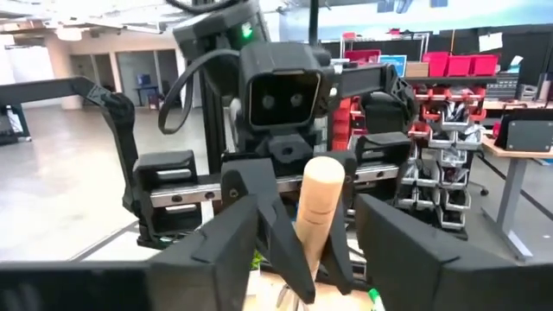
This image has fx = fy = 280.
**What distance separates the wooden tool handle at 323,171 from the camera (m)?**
about 0.11 m

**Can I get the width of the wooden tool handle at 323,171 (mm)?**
about 15 mm

